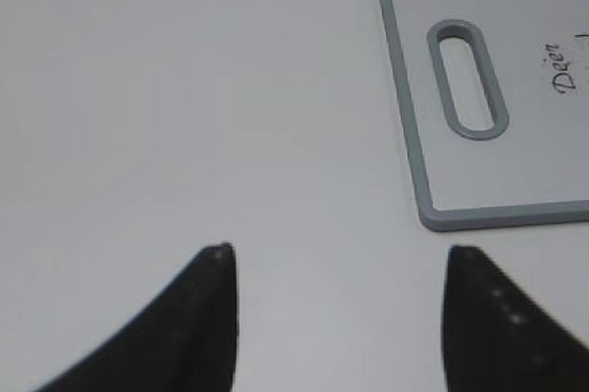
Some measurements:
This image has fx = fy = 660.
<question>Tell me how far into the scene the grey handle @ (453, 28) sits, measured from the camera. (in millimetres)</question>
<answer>481 millimetres.</answer>
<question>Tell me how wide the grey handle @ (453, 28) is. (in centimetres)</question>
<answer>4.0 centimetres.</answer>
